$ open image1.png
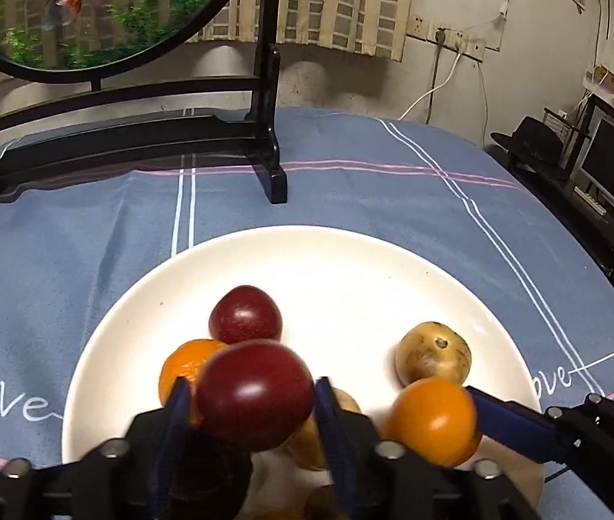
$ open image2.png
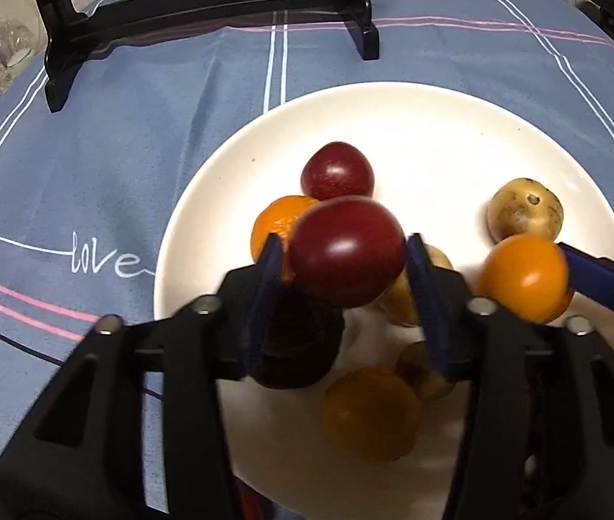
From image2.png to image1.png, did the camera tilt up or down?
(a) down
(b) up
b
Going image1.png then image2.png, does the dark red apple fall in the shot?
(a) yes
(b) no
b
